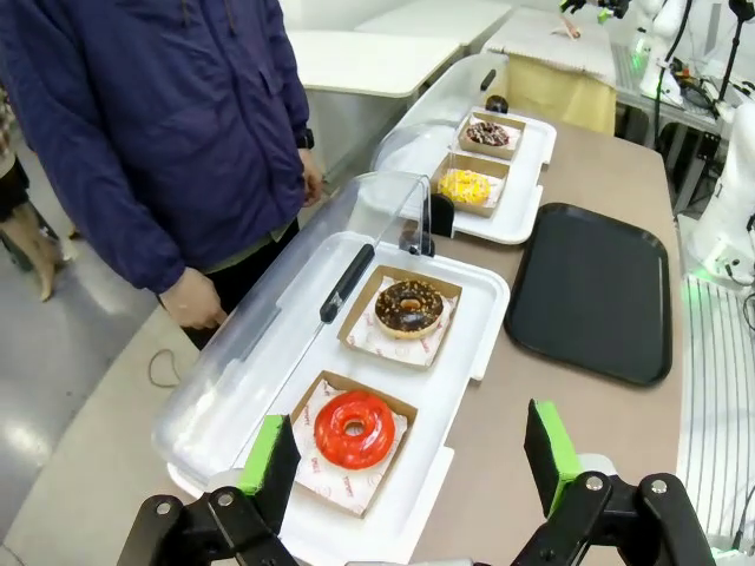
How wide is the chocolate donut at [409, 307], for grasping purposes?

9.1 cm

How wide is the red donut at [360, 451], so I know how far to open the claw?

8.8 cm

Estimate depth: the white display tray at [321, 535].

40.6 cm

